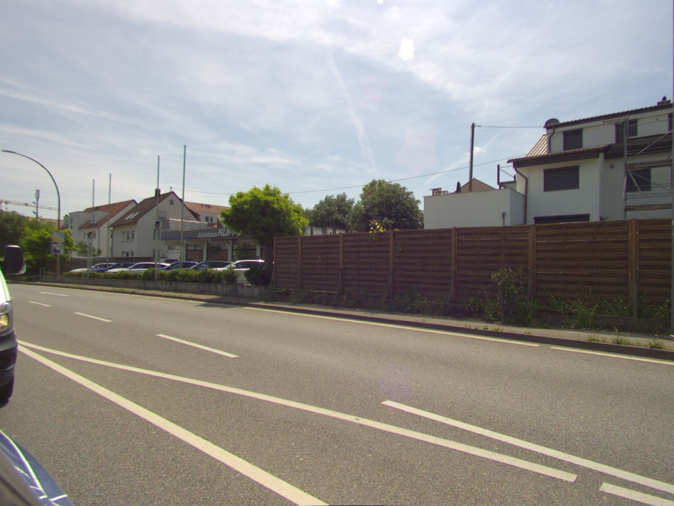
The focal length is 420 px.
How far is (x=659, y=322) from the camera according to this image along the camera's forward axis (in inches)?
282

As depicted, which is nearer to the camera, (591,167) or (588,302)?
(588,302)

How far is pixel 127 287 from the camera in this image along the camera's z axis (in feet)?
80.3

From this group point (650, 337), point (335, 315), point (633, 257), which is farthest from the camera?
point (335, 315)

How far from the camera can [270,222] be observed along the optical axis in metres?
15.9

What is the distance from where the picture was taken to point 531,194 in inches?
883

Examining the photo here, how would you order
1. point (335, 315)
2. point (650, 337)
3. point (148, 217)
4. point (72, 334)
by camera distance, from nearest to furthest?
point (650, 337) → point (72, 334) → point (335, 315) → point (148, 217)

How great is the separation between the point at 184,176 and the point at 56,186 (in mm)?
19193

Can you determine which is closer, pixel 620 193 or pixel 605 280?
pixel 605 280

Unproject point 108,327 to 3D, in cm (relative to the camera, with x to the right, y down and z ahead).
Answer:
(-530, 167, 1006)

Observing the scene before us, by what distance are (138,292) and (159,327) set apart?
43.9 feet

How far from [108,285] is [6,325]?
2462 centimetres

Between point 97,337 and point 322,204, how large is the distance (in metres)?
53.9

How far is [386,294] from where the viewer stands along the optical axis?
11.3 meters

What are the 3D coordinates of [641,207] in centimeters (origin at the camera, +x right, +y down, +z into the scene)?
(1463, -212, 1944)

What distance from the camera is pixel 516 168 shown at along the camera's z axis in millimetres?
22269

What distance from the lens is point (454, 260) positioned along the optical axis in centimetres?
1019

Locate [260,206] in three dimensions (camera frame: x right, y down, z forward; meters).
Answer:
(-2.88, -1.68, 15.99)

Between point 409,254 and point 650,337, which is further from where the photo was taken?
point 409,254

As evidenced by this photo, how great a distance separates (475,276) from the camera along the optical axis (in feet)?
32.2

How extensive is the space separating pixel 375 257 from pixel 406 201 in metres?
44.2

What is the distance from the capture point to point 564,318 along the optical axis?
8.22 metres

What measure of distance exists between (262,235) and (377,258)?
19.7 ft
